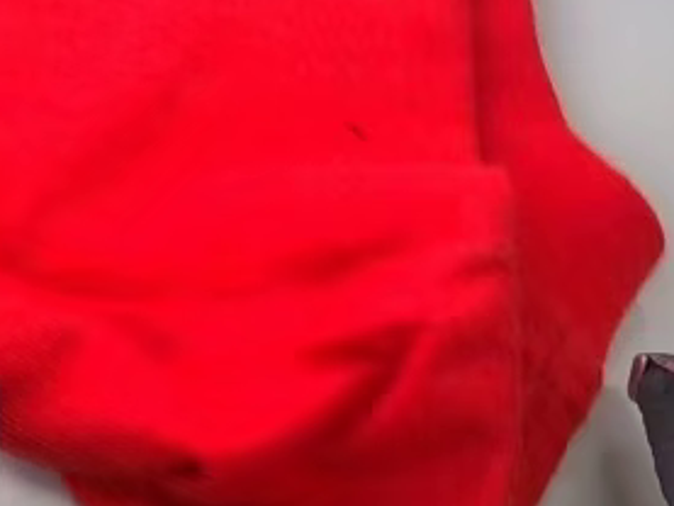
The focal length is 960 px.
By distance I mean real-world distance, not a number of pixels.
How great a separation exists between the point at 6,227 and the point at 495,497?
61mm

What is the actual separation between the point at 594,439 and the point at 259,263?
4.3 centimetres

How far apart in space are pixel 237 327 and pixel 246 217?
1.5cm

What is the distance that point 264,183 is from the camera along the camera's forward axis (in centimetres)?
11.4

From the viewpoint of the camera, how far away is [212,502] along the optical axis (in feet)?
0.30

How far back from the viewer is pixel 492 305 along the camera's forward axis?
0.10m

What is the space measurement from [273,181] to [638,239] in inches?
1.78

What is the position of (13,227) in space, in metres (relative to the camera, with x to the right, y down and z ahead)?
(-0.037, -0.003, 0.106)

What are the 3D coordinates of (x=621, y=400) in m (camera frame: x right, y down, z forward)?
(0.032, 0.017, 0.113)

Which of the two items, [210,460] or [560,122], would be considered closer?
[210,460]

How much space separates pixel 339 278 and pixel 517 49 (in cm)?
5.4

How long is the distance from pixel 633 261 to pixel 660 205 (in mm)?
30

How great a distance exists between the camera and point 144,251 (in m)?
0.11

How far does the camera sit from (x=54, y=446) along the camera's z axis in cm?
9.2

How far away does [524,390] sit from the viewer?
0.347ft

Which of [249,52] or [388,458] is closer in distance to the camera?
[388,458]

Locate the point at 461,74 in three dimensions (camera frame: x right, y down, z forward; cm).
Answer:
(1.6, -2.3, 13.0)

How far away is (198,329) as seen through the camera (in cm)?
10.0

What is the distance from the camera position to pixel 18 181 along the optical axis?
11.0 centimetres

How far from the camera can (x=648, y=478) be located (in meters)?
0.11

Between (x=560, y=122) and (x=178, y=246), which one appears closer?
(x=178, y=246)
